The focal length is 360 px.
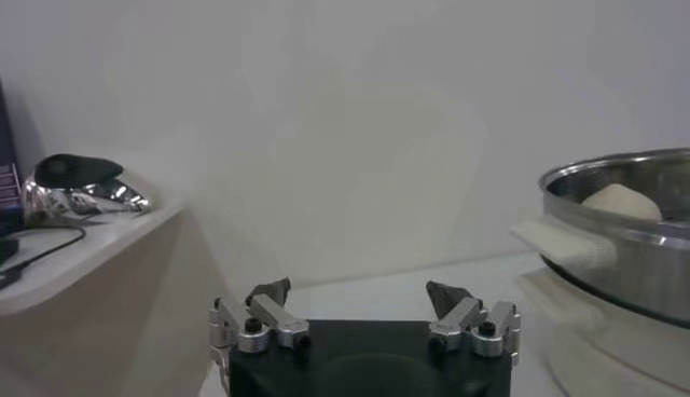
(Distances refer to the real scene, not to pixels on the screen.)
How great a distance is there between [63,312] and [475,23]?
938 millimetres

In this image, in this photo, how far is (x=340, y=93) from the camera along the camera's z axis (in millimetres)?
607

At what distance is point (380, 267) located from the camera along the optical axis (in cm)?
69.1

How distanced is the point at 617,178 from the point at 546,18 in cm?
31.4

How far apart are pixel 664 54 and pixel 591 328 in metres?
0.566

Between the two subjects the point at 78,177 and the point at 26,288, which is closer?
the point at 26,288

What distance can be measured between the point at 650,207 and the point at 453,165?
304 mm

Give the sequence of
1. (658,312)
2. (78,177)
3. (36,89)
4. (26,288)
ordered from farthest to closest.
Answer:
(36,89) → (78,177) → (26,288) → (658,312)

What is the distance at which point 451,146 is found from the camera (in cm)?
63.4

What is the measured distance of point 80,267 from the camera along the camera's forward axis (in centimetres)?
38.1

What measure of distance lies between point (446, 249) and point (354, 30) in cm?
42.8

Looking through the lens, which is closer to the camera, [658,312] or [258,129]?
[658,312]

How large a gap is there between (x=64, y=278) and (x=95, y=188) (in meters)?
0.248

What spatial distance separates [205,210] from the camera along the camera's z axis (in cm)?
65.5

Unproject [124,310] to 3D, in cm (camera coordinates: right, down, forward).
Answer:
(-44.2, 21.9, 69.9)

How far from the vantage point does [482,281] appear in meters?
0.609

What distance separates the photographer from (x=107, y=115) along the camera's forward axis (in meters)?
0.606

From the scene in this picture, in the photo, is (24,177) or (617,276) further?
(24,177)

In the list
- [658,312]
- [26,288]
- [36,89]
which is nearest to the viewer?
[658,312]

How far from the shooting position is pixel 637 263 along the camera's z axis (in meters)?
0.260

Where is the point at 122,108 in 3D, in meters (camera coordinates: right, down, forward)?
(-0.386, -0.157, 0.604)

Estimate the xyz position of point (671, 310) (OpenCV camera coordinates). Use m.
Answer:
(0.230, 0.078, 0.250)

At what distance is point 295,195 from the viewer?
65.2 cm
